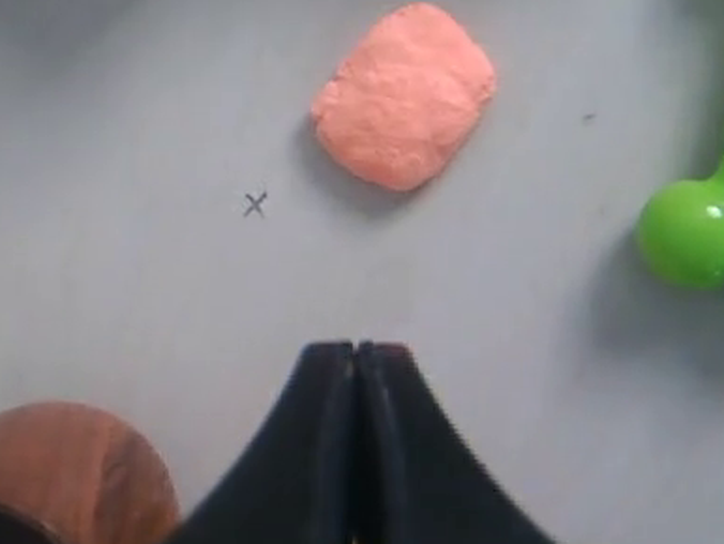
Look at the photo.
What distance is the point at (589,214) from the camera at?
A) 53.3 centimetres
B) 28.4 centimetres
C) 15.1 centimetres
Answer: B)
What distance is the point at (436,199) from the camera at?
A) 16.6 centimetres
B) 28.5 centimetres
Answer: B)
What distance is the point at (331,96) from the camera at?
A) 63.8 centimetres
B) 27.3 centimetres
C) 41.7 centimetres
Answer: B)
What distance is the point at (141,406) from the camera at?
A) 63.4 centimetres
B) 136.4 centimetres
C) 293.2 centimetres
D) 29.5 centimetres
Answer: D)
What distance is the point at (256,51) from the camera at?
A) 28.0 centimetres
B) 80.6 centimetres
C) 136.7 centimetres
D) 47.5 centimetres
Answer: A)
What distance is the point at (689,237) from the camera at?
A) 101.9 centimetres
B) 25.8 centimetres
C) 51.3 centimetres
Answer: B)
